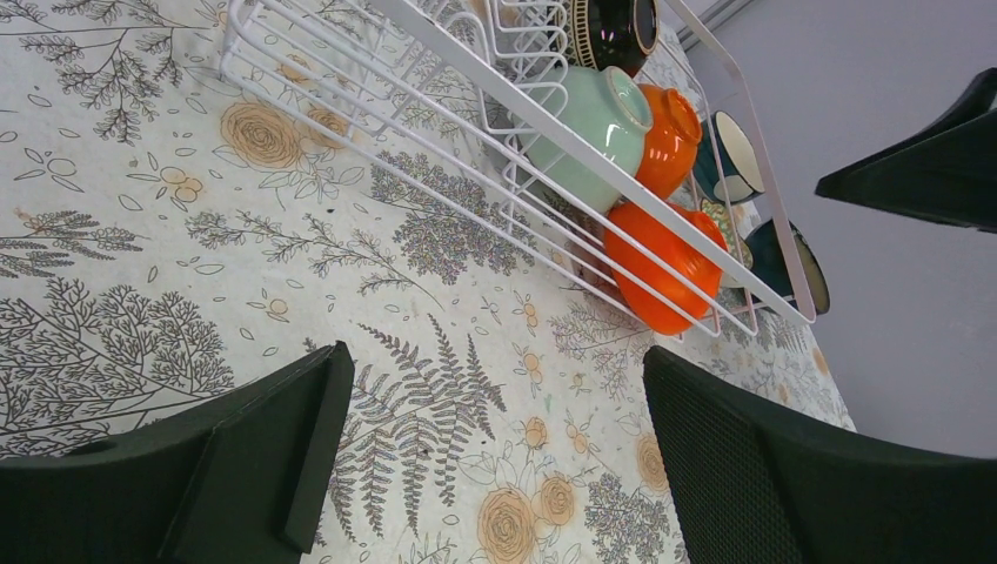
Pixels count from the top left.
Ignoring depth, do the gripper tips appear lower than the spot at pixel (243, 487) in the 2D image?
No.
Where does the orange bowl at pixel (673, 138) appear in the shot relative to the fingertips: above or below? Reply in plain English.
In the shot, the orange bowl at pixel (673, 138) is above the fingertips.
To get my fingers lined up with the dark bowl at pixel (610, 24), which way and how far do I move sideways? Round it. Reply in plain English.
3 inches right, more or less.
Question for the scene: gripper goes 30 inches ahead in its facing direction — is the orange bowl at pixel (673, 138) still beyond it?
no
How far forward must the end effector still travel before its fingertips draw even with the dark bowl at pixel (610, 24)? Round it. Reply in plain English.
Around 13 inches forward.
